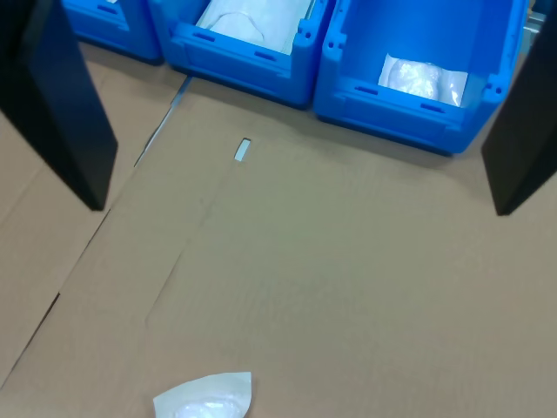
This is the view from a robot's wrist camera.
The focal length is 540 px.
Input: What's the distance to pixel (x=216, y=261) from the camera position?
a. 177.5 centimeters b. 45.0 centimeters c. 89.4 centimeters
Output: b
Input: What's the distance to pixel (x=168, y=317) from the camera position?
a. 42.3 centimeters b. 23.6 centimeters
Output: a
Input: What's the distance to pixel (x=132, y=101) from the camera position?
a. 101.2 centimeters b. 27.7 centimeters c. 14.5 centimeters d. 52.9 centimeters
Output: d
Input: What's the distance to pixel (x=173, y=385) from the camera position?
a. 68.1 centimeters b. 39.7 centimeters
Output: b
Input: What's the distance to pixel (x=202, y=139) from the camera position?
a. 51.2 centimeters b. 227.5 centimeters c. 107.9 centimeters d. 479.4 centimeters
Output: a
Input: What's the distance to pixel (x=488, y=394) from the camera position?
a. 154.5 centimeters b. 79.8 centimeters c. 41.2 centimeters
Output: c
